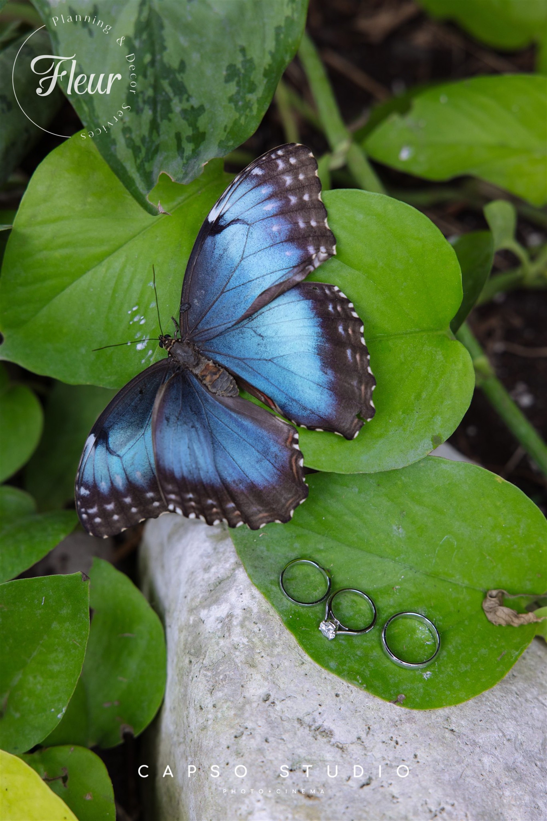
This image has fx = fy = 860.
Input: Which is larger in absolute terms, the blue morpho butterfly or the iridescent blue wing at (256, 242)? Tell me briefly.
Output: The blue morpho butterfly, at its longest.
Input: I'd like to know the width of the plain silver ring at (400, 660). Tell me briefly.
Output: Roughly 1.8 cm.
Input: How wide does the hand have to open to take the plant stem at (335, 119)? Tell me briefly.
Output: Best guess: 0.9 cm.
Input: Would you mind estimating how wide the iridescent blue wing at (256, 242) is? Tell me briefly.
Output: Around 3.8 cm, I'd say.
